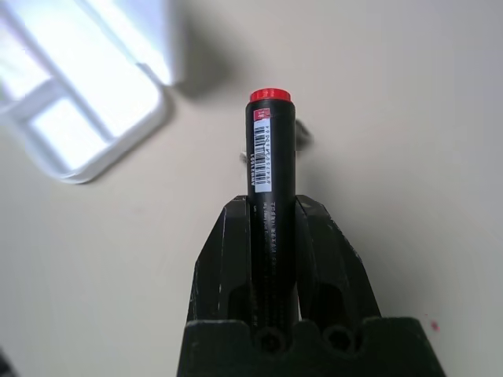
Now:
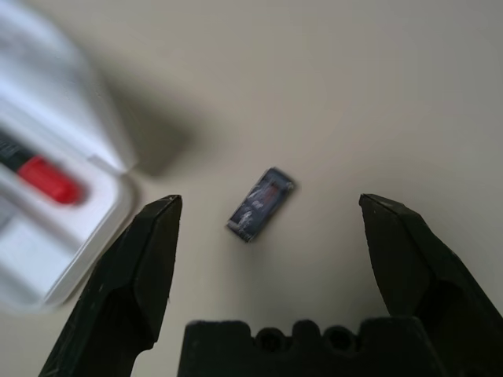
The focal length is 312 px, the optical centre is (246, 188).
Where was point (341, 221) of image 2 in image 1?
[340, 182]
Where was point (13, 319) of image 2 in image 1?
[45, 182]
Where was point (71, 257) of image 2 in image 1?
[103, 145]
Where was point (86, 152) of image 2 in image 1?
[138, 58]
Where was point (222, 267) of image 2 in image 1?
[229, 190]
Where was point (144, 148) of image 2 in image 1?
[187, 70]
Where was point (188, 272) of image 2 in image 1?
[198, 186]
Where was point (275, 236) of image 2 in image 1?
hidden
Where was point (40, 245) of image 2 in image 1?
[79, 128]
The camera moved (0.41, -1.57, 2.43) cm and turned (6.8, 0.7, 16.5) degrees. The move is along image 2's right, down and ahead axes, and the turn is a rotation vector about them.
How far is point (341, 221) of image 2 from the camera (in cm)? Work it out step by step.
Same point in image 1: (340, 182)
Lens distortion: small
Without the rotation = (340, 182) rotated by (-6.8, -0.7, -16.5) degrees = (336, 193)
Disparity in y = 193 - 221 = -28 px
Pixels from centre = 193 - 188 = 5 px
Depth = (focal length · move down - pixels from centre · move ahead) / disparity = (312 · (-1.57) - 5 · 2.43) / (-28) = (-489.84 - 12.15) / (-28) = -501.99 / (-28) = 17.9 cm
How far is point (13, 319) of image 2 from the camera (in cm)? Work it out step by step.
Same point in image 1: (45, 182)
Lens distortion: small
Without the rotation = (45, 182) rotated by (-6.8, -0.7, -16.5) degrees = (48, 278)
Disparity in y = 278 - 319 = -41 px
Pixels from centre = 278 - 188 = 90 px
Depth = (focal length · move down - pixels from centre · move ahead) / disparity = (312 · (-1.57) - 90 · 2.43) / (-41) = (-489.84 - 218.7) / (-41) = -708.54 / (-41) = 17.3 cm
